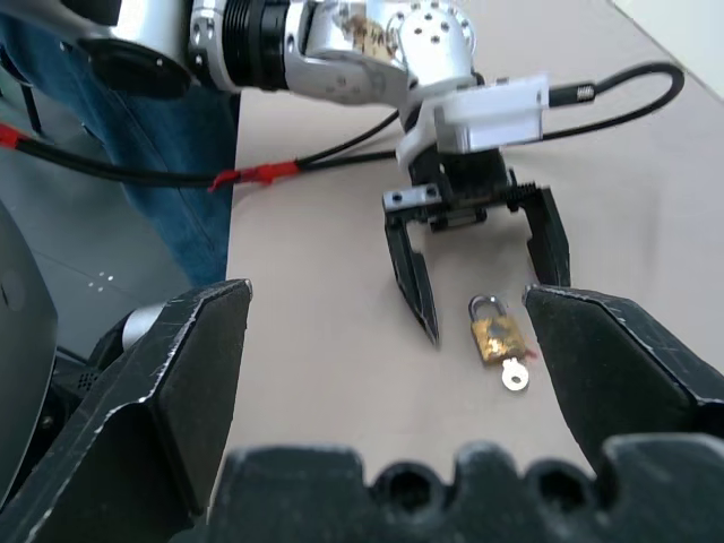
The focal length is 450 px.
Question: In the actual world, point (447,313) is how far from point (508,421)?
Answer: 6.4 cm

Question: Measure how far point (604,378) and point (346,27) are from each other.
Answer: 24.9 cm

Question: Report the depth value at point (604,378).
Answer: 7.5 cm

